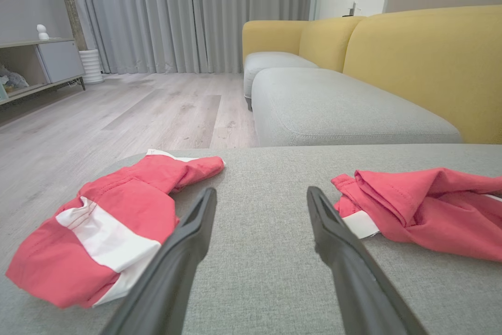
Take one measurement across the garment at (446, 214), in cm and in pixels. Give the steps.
Physical span ≈ 7.6 cm
Opposite edges: (442, 252), (451, 170)
Span in pixels = √((451 - 442)² + (252 - 170)²) = 82 px
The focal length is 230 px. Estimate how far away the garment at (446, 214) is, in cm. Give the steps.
Depth = focal length · physical span / span in pixels = 230 · 7.6 / 82 = 21.3 cm
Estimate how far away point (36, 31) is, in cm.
207.0
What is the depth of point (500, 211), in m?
0.216
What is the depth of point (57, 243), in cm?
18.6
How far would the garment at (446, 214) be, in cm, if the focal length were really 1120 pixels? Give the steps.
Depth = focal length · physical span / span in pixels = 1120 · 7.6 / 82 = 103.8 cm
